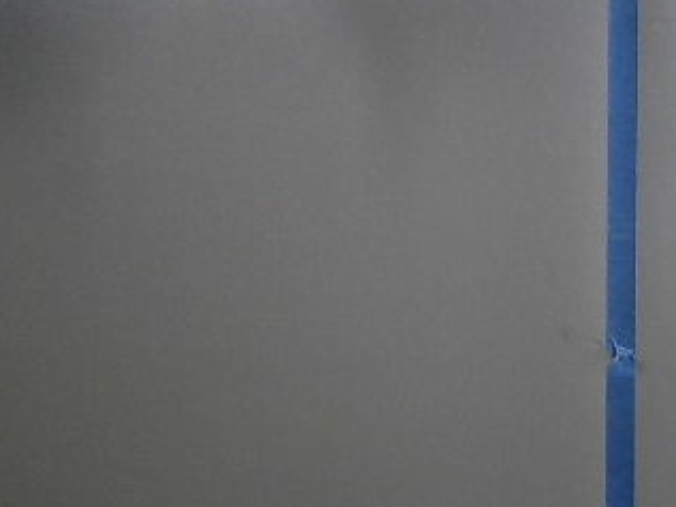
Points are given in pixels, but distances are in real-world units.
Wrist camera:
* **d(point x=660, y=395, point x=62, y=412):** 205 millimetres
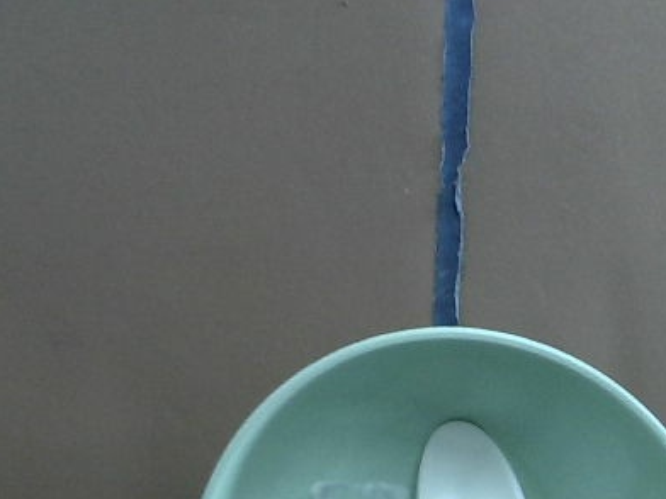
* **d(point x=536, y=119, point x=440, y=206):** 41 millimetres
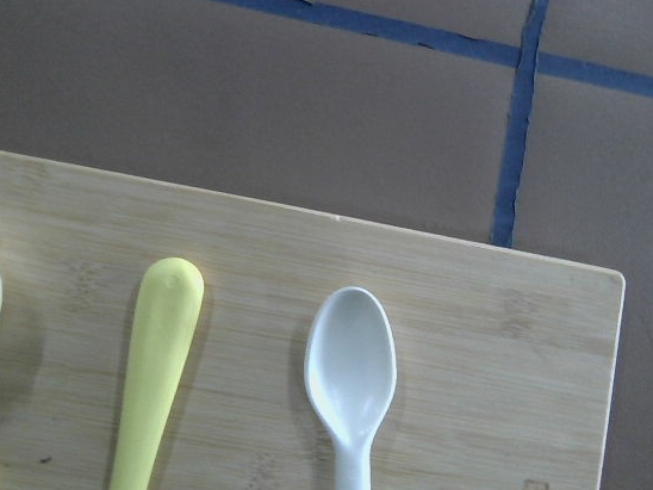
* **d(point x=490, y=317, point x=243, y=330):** 97 millimetres
